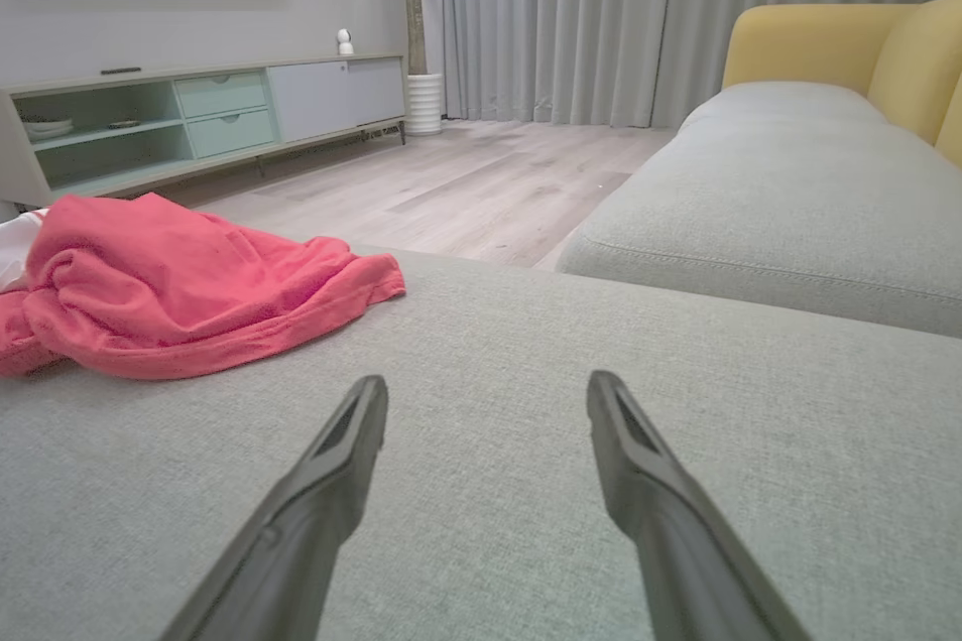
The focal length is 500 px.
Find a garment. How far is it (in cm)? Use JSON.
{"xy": [168, 295], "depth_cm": 30.9}
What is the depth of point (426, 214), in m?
1.87
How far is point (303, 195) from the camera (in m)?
2.17
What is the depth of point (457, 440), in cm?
23.7
